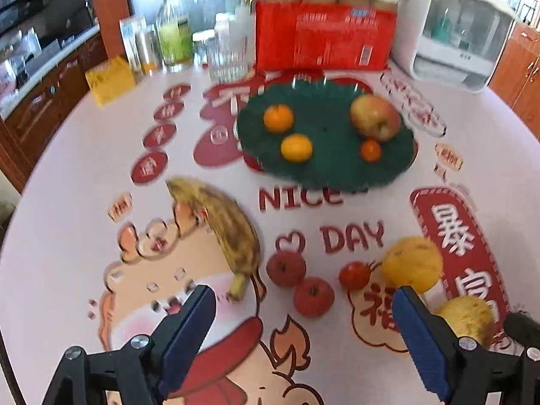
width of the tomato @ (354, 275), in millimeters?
30 mm
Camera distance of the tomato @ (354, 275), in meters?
0.220 m
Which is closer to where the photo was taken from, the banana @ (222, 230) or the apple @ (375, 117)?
the banana
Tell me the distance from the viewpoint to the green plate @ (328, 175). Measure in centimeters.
29.9 cm
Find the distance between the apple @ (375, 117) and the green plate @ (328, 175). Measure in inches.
3.8 in
